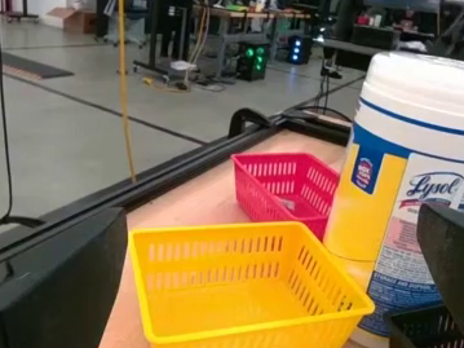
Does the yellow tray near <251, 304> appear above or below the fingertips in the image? below
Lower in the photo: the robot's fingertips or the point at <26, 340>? the point at <26, 340>
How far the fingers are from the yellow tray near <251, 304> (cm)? 25.4
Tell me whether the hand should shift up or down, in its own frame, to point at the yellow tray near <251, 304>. down
